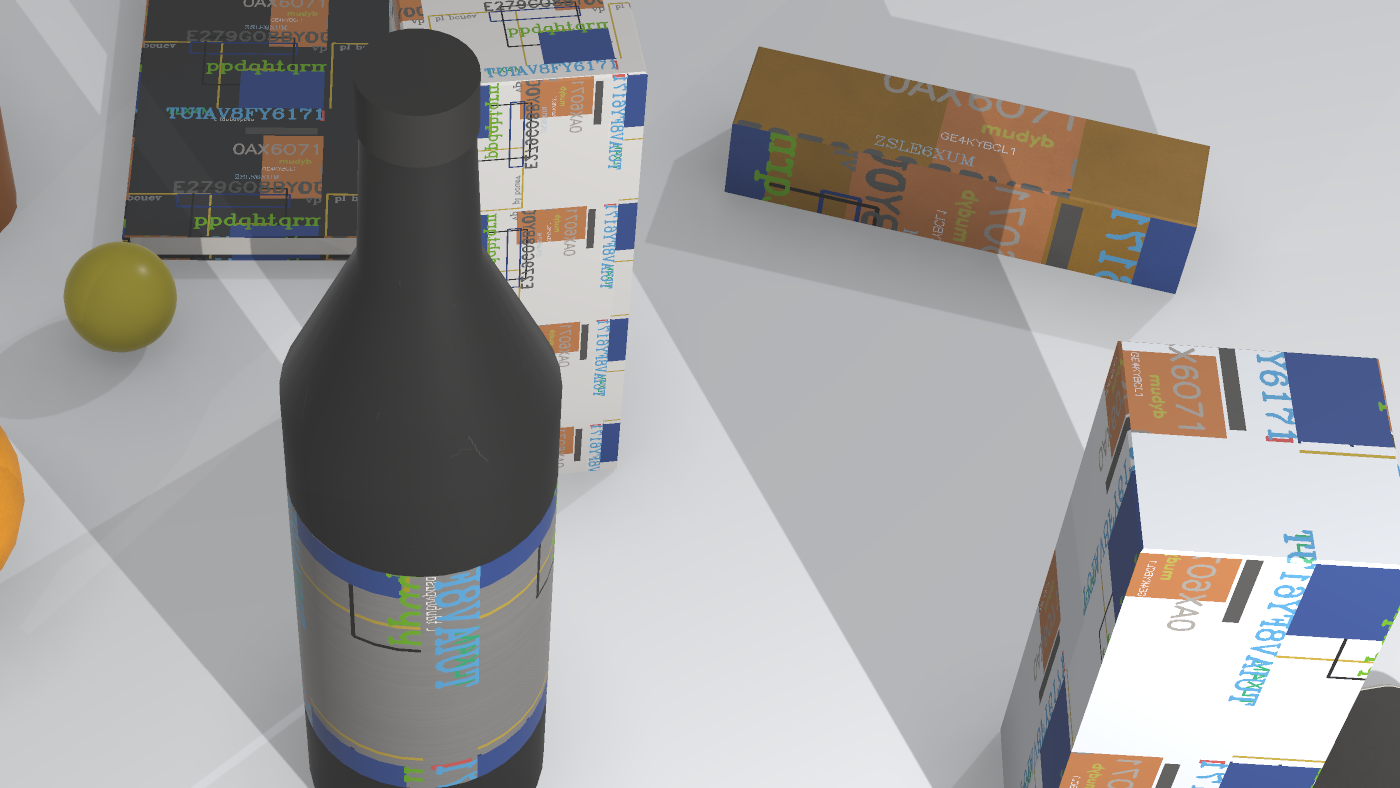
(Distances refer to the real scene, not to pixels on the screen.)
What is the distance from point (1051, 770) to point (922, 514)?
0.554 feet

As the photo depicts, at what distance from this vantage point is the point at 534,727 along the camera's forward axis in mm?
798

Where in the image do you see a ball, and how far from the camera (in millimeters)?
(120, 297), 907 millimeters

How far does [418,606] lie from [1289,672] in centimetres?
23.9

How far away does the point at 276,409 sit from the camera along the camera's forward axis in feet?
3.032

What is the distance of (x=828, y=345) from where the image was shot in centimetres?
96.3

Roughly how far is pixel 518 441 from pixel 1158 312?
38.3 centimetres

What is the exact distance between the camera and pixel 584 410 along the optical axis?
2.916 feet

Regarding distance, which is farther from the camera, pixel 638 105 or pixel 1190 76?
pixel 1190 76

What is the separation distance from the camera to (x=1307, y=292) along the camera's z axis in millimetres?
999

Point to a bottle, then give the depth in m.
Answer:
(422,460), 0.667 m

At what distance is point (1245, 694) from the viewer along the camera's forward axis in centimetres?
71.0

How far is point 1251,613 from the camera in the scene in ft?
2.233

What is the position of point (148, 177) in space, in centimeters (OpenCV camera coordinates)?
(-20.8, -8.2, 97.4)

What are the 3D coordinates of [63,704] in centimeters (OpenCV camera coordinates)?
(-20.7, 10.1, 83.9)

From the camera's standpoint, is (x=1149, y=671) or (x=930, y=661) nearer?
(x=1149, y=671)

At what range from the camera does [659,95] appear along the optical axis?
3.420ft

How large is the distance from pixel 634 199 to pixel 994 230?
22.2 cm

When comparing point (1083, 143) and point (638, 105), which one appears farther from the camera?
point (1083, 143)
